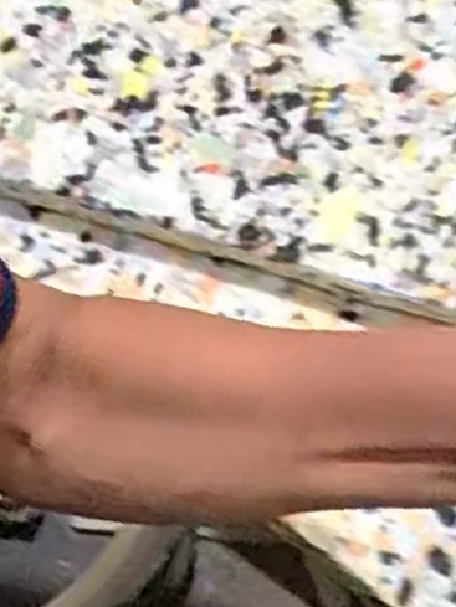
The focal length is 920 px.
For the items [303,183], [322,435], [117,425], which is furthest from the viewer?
[303,183]

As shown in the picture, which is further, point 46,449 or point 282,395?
point 46,449

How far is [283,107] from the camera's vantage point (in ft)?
1.900

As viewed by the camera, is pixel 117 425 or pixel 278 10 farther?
pixel 278 10

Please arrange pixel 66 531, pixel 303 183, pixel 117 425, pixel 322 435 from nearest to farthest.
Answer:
pixel 322 435 < pixel 117 425 < pixel 303 183 < pixel 66 531

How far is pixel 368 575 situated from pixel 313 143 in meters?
0.264

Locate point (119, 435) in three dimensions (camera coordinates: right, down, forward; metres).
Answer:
(-0.038, 0.046, 0.333)

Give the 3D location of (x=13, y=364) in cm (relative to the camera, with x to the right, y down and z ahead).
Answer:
(-7.5, 2.1, 33.4)

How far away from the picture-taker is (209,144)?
1.891ft

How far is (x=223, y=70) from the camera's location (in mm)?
587

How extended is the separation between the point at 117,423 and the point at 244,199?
10.40 inches

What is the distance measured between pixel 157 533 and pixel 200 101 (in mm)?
303

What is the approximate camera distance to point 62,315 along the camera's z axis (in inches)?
13.74

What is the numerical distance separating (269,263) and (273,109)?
0.324 ft

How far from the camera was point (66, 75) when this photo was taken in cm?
59.4

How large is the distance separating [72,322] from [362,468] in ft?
0.407

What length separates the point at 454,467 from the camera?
26.7 cm

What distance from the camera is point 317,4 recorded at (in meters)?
0.599

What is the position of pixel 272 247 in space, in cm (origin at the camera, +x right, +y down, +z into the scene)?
(2.8, -3.4, 56.4)

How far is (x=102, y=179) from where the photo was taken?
1.878ft

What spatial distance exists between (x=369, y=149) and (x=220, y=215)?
0.104 m

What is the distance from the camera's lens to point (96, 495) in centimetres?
35.7

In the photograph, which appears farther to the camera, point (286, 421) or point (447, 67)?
point (447, 67)
